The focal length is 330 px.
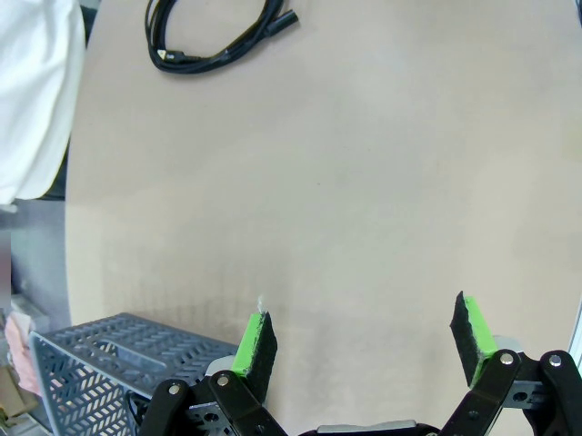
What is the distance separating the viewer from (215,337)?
1.027 feet

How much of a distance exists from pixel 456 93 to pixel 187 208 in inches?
10.52

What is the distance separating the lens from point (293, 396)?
0.958ft

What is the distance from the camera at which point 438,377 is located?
9.85 inches

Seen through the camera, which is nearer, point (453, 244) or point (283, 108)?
point (453, 244)

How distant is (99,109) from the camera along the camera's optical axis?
1.146 feet

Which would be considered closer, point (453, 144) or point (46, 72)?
point (453, 144)

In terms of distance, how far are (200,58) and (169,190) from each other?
5.37 inches

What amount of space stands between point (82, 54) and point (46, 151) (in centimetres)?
14.6

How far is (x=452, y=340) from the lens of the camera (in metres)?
0.246

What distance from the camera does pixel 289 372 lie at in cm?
29.2

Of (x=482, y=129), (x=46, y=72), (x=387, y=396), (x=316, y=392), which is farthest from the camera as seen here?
(x=46, y=72)

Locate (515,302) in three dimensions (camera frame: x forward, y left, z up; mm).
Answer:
(228, -187, -67)

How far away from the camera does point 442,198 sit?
244mm

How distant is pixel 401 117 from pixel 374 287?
5.57 inches

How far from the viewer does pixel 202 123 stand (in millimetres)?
304

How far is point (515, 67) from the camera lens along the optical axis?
21.5 centimetres

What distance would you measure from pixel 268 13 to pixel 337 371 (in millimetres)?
337

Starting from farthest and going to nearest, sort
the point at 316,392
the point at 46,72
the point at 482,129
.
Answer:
1. the point at 46,72
2. the point at 316,392
3. the point at 482,129

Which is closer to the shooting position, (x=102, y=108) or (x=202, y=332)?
(x=202, y=332)

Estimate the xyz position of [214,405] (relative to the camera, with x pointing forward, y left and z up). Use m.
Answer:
(0.084, 0.023, -0.053)

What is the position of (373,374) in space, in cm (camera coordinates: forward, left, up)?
(26.8, -7.2, -13.5)

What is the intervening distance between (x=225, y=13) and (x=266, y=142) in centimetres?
15.5
